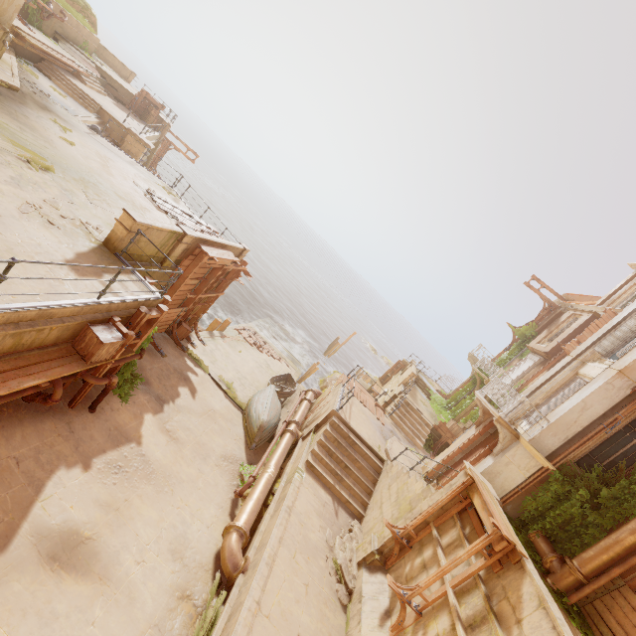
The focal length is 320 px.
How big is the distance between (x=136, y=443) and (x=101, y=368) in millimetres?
2706

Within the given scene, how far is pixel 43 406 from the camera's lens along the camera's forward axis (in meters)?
7.11

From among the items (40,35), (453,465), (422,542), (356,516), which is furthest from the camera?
(40,35)

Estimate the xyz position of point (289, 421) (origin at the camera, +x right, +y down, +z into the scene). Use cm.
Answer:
(-131, 482, 1476)

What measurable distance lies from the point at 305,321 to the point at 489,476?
42.0 metres

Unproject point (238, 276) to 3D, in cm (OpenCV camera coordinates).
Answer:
(-431, -222, 1712)

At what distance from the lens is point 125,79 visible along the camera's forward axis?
30250 mm

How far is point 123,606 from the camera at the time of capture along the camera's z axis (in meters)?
5.93

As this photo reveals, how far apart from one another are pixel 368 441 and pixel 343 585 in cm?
568

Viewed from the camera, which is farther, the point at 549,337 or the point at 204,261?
the point at 549,337

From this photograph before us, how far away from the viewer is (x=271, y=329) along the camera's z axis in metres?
35.1

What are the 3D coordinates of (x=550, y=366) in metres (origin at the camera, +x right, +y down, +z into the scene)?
(15.38, 3.19, 21.08)

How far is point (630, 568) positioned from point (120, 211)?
63.0ft

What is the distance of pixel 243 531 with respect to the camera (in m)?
8.37

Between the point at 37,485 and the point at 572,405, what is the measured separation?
15.3 m

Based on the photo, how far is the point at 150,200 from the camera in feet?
47.7

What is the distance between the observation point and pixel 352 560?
9203 mm

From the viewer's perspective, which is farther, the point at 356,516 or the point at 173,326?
the point at 173,326

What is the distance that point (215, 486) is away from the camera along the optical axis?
10.2 m

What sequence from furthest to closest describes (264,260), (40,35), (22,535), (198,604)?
(264,260), (40,35), (198,604), (22,535)

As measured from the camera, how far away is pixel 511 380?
76.5 ft

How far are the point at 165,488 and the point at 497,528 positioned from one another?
26.6 feet
